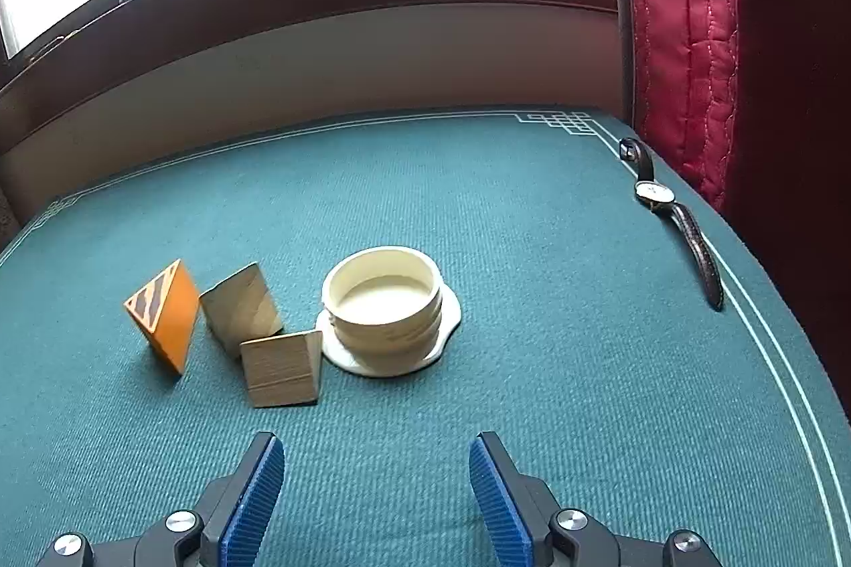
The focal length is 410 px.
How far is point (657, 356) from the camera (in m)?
0.147
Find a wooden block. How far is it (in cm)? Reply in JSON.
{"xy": [284, 378], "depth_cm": 16.0}
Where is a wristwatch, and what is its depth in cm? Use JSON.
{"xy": [675, 217], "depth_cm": 19.5}
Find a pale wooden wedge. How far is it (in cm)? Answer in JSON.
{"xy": [242, 308], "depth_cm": 16.7}
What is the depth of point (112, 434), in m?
0.163
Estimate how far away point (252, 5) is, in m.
0.347
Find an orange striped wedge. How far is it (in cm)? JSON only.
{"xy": [167, 314], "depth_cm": 17.6}
